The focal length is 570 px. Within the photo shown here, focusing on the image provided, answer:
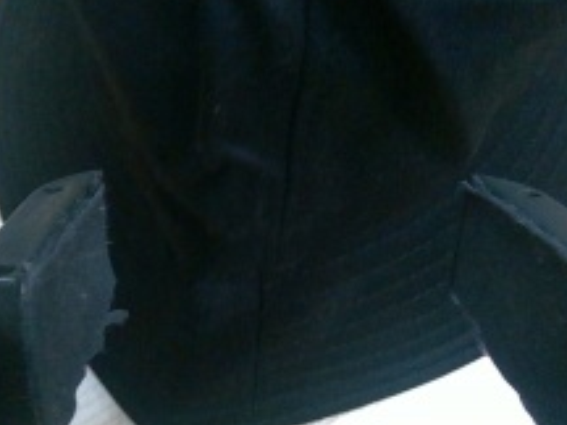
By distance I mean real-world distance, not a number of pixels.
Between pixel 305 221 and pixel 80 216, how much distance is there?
0.107m

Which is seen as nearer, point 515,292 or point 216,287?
point 515,292

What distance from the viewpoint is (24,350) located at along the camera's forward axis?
0.069m

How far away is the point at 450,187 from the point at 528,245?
11.4 cm

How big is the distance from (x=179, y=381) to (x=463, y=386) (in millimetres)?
93

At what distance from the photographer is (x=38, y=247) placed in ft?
0.247

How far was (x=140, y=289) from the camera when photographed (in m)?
0.184

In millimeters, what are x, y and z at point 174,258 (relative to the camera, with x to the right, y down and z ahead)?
(-36, 15, 185)

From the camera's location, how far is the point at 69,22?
0.217 meters

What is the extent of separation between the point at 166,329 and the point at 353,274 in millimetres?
63

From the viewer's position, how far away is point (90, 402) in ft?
0.602

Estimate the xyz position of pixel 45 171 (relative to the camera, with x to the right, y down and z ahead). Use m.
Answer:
(-0.087, -0.015, 0.201)

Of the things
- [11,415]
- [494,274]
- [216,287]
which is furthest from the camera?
[216,287]

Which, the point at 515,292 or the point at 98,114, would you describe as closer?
the point at 515,292

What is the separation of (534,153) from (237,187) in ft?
0.361

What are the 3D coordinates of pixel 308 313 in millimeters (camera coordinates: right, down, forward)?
(7, 32, 185)

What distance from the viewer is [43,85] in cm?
21.1

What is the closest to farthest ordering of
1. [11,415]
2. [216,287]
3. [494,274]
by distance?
[11,415] → [494,274] → [216,287]

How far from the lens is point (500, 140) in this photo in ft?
0.691

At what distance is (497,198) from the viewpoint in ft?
0.311

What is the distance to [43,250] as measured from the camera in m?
0.075

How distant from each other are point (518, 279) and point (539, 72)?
6.22 inches

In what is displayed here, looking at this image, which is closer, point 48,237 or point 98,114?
point 48,237
